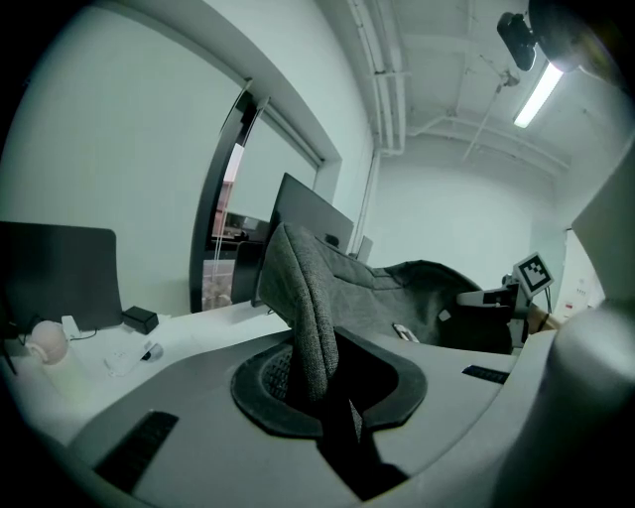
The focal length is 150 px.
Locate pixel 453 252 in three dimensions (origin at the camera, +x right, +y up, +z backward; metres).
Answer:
(2.044, 0.018, -1.833)

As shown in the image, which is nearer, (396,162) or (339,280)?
(339,280)

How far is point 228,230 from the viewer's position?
28.23 inches

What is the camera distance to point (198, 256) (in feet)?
1.973

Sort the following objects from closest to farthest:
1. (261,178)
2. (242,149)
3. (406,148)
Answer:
(242,149) < (261,178) < (406,148)

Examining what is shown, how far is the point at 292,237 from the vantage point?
121 mm

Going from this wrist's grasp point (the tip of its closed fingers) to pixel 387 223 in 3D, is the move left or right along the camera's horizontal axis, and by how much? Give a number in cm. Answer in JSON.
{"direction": "right", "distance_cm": 108.2}

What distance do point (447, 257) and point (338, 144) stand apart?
7.209 ft

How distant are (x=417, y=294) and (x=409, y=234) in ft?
7.404

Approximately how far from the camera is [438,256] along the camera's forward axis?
76.57 inches

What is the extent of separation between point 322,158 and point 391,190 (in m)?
1.575

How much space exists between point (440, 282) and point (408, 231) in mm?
2235

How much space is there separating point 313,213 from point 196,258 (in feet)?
1.926

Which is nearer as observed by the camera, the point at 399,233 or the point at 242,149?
the point at 242,149

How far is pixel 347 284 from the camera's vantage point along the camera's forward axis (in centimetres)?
21.1

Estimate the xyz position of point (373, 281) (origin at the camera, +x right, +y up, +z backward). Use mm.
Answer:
(92, -47, -246)

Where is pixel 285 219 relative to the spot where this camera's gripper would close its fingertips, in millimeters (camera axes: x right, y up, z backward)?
(-99, 144, -278)

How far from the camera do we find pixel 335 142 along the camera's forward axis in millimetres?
968

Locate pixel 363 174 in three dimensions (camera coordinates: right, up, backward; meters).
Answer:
(0.587, 1.059, -1.815)

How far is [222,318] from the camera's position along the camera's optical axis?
0.420 metres

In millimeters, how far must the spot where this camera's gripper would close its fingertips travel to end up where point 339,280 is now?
98

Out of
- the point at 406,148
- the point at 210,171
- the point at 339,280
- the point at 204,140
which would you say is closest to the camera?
the point at 339,280

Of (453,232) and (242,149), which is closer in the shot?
(242,149)

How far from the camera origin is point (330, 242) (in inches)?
26.76

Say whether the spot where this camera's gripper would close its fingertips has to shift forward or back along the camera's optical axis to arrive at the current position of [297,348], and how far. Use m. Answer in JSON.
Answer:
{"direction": "back", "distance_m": 0.032}

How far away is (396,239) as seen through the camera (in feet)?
7.273

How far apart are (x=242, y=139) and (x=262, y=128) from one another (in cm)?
14.1
